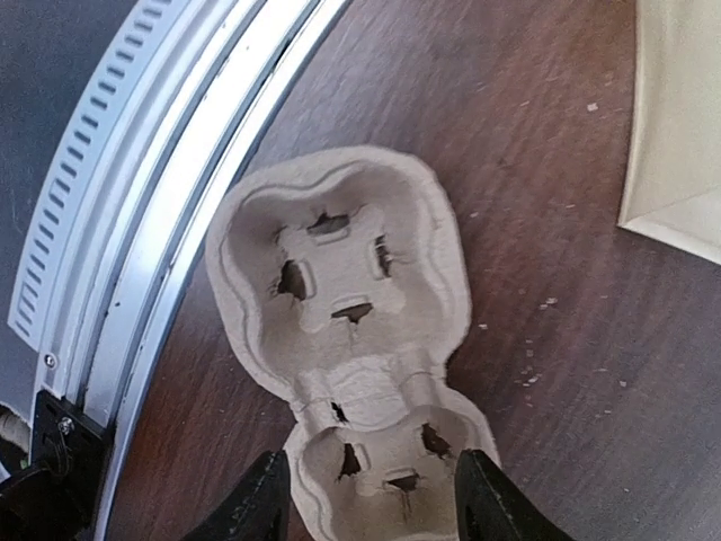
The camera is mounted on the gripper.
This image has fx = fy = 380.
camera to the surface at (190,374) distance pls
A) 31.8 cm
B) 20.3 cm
B
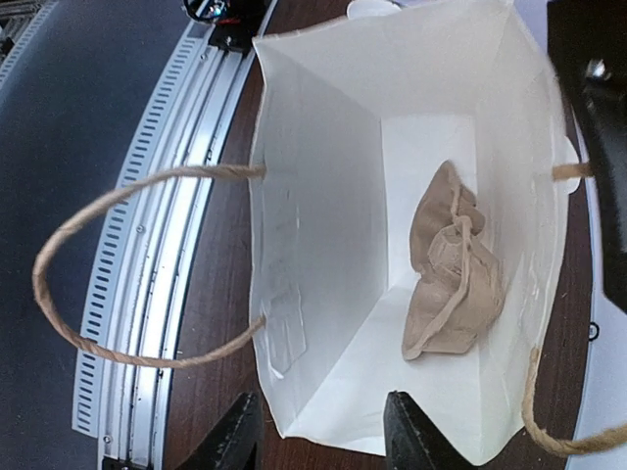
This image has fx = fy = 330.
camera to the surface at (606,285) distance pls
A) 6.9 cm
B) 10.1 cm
A
